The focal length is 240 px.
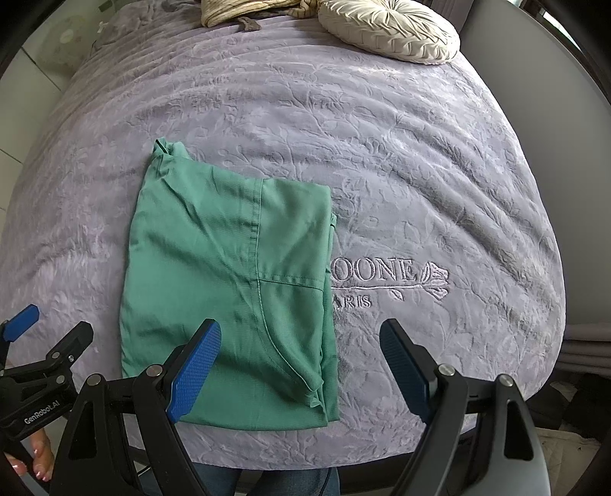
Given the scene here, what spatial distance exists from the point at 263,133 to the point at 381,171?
163 millimetres

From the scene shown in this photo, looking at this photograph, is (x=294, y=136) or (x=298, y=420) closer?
(x=298, y=420)

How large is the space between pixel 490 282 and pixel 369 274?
0.173m

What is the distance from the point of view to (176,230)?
0.221 m

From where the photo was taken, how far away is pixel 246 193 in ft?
0.759

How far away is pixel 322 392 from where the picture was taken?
7.50 inches

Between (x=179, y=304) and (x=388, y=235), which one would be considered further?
(x=388, y=235)

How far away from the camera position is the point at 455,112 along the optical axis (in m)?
0.286

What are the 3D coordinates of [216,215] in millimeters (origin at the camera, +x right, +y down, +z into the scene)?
(-84, -44, 224)

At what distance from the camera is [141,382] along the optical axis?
2.39 inches

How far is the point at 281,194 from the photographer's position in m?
0.231

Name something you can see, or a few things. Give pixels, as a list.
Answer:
- round cream cushion (389, 30)

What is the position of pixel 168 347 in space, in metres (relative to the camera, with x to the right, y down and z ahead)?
(-0.128, 0.086, 0.191)

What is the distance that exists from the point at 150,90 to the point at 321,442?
0.659 meters

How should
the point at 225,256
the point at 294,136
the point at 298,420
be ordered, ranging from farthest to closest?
the point at 294,136 > the point at 225,256 > the point at 298,420

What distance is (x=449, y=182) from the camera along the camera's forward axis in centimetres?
26.2

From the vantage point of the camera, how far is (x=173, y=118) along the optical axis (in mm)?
294

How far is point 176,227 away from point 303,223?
133mm
